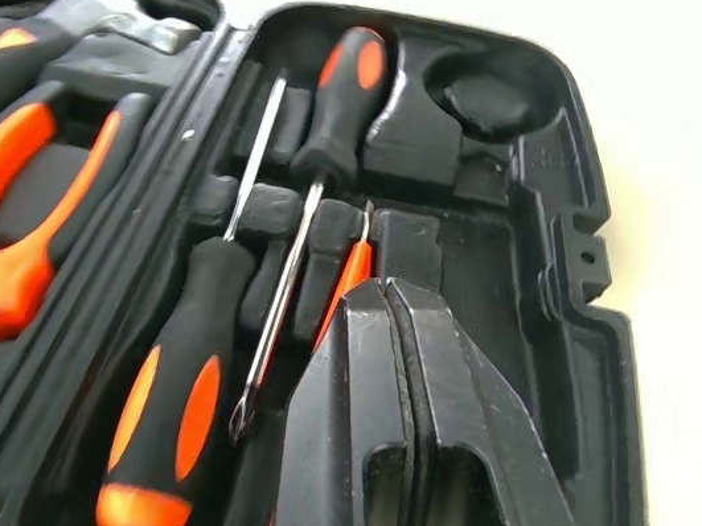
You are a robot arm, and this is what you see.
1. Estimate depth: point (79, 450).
12.1 centimetres
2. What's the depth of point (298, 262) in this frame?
15.9 centimetres
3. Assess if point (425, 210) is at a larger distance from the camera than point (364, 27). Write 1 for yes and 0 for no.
0
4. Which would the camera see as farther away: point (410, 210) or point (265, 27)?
Point (265, 27)
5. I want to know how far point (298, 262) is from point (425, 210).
5.9 centimetres
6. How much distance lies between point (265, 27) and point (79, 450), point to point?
18.1 centimetres
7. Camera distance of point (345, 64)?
20.9 centimetres
